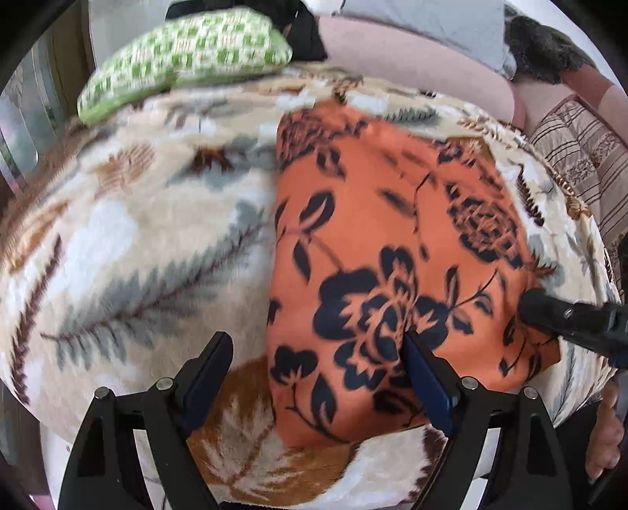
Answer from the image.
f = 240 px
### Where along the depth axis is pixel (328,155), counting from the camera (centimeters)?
13.8 cm.

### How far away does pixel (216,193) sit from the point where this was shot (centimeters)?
20.1 cm or so.

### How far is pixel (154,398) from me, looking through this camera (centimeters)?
Approximately 5.8 cm.

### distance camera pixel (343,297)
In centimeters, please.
Estimated at 9.5 cm.

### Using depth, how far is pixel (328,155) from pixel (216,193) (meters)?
It's about 0.116 m.

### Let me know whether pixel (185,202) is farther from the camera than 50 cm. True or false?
false

